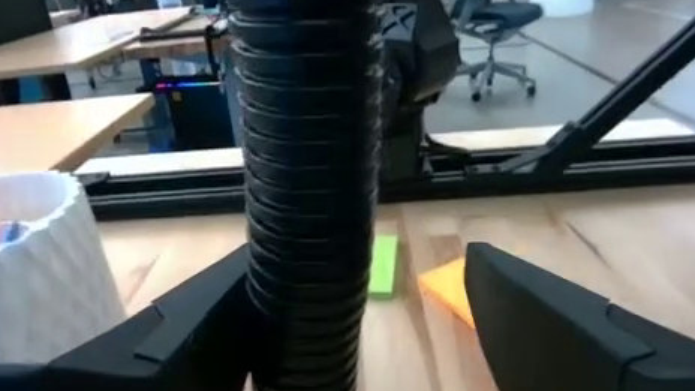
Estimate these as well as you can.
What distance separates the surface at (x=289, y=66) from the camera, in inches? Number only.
2.6

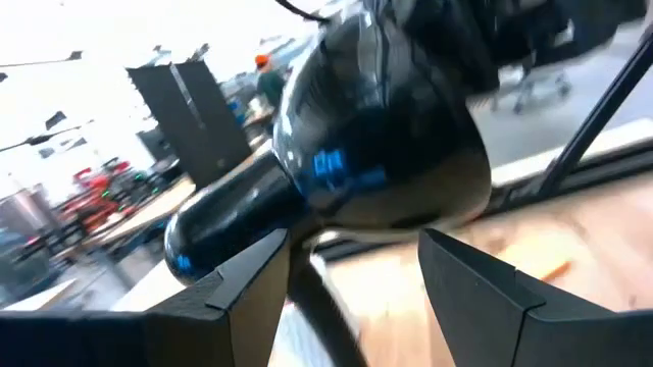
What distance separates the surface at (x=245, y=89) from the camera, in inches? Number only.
195.9

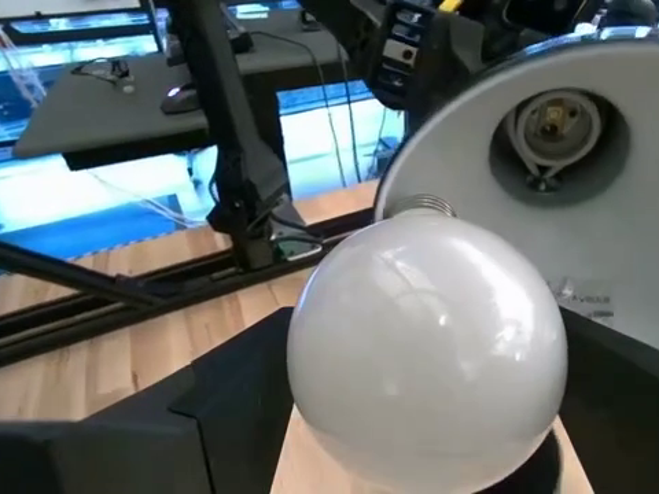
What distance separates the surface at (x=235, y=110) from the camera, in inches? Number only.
18.9

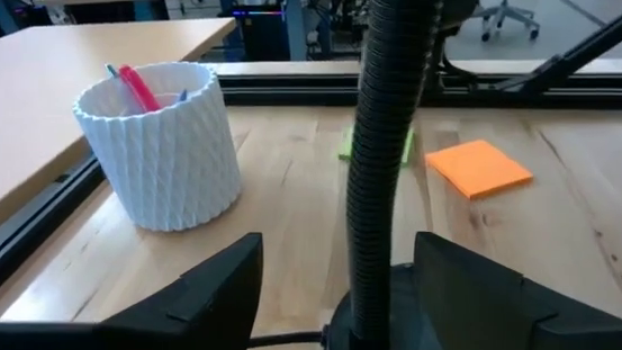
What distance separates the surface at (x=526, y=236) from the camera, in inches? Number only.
11.9

